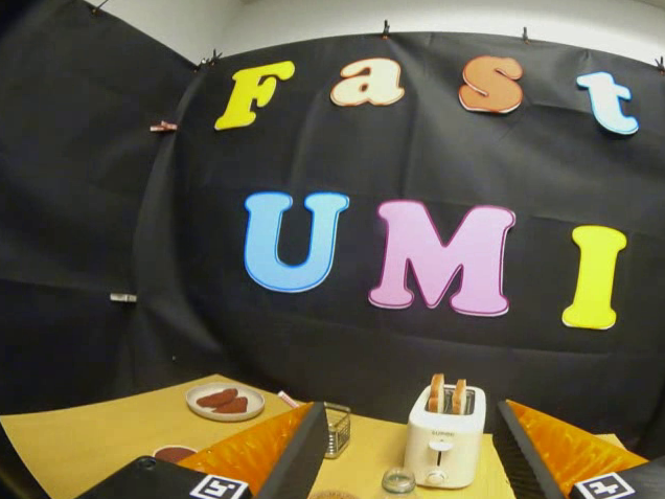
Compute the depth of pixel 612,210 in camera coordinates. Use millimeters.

approx. 657 millimeters

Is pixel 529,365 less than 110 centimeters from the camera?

yes

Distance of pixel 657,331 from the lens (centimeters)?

approx. 56.4 centimeters

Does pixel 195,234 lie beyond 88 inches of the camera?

no

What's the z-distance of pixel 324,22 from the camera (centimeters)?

approx. 114.0 centimeters

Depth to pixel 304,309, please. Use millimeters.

approx. 918 millimeters

